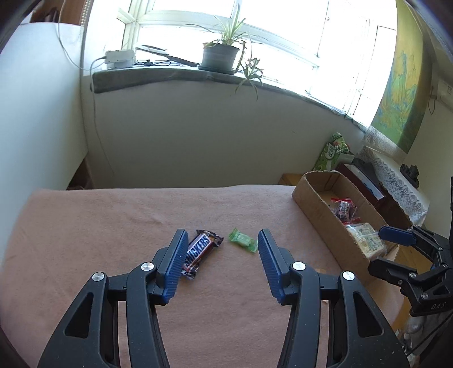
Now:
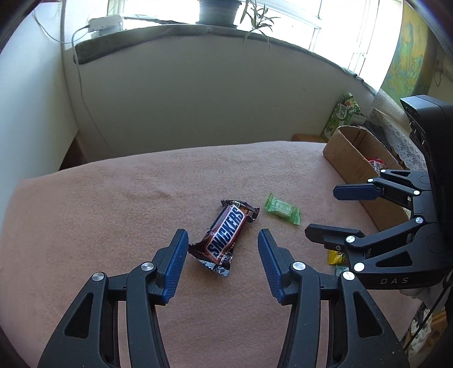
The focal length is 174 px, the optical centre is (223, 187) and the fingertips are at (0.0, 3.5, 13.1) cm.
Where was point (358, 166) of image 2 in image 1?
[318, 208]
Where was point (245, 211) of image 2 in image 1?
[213, 238]
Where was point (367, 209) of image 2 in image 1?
[327, 244]
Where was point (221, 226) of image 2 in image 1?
[192, 246]
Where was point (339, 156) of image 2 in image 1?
[304, 199]
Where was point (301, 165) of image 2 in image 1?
[267, 206]
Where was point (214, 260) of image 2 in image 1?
[185, 268]
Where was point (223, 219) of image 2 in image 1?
[194, 242]
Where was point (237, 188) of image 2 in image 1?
[210, 222]
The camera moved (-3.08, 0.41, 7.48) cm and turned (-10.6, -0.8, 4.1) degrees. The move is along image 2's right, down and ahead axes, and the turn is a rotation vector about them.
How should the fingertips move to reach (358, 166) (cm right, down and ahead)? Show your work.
In image 1: (318, 208)
Lens distortion: too large to triangulate
Depth by eye ≈ 20.9 cm
Right of the camera ≈ 21.0 cm
Down from the camera ≈ -3.3 cm
From the fingertips = (right, down, depth) − fingertips = (21.0, -3.3, 20.9) − (0.0, 3.5, 13.1) = (21.0, -6.8, 7.8) cm
Between the fingers? no
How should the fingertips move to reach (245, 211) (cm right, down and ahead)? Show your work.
In image 1: (213, 238)
Lens distortion: small
Corrected for the turn = (213, 238) rotated by (10.6, 0.8, -4.1) degrees = (218, 205)
Parallax in x = 218 − 245 = -27 px
Pixels from centre = 218 − 223 = -5 px
Depth = (focal length × move right − pixels from centre × move ahead) ÷ parallax = (174 × (-3.08) − (-5) × 7.48) ÷ (-27) = (-535.92 − (-37.4)) ÷ (-27) = -498.52 ÷ (-27) = 18.5 cm
Right of the camera = (x − centre x) × depth ÷ focal length = (245 − 223) × 18.5 ÷ 174 = 2.3 cm
Down from the camera = (y − centre y) × depth ÷ focal length = (211 − 187) × 18.5 ÷ 174 = 2.6 cm
From the fingertips = (right, down, depth) − fingertips = (2.3, 2.6, 18.5) − (0.0, 3.5, 13.1) = (2.3, -0.9, 5.4) cm
Between the fingers? no
